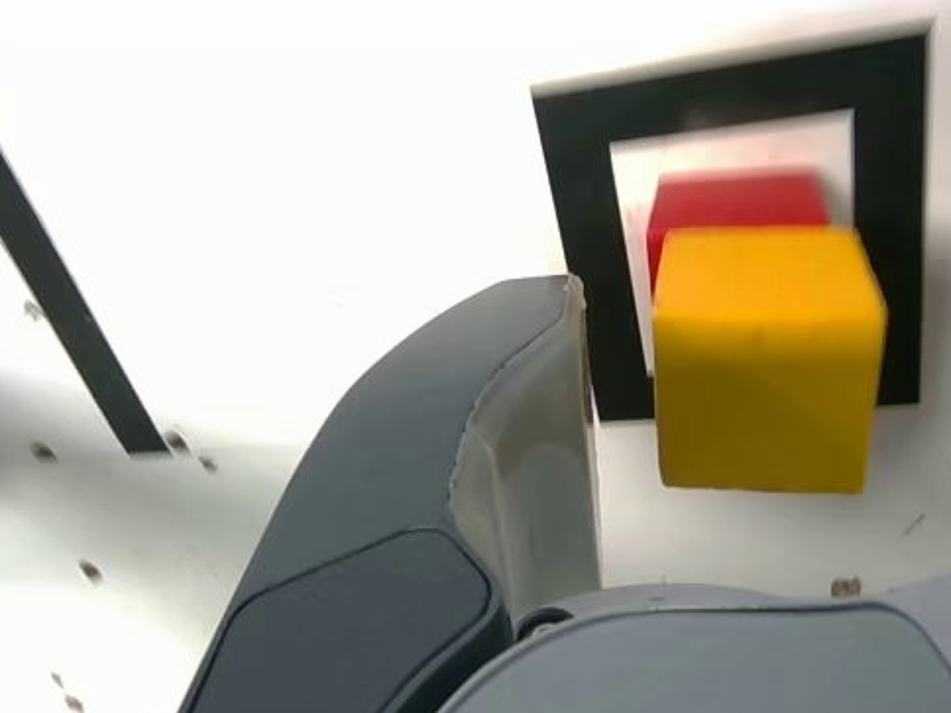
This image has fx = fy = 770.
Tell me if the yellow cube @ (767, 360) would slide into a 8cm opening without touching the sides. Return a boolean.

true

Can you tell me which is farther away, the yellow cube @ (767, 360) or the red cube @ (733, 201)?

the red cube

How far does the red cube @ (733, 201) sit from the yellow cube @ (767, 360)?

~5.8cm

